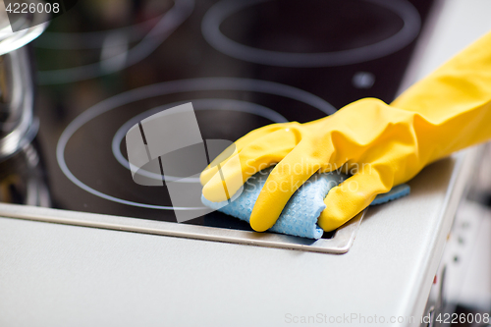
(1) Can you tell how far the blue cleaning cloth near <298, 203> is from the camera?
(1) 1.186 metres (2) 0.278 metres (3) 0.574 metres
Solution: 3
